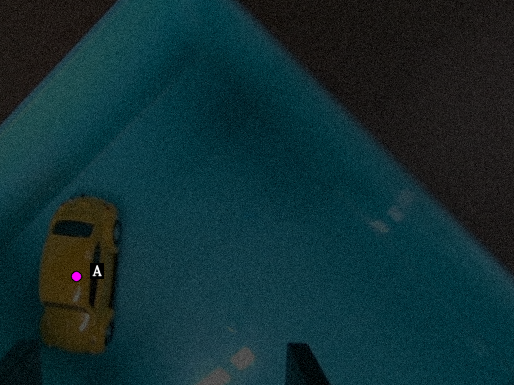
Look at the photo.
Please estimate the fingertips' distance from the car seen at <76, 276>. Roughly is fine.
about 0.12 metres

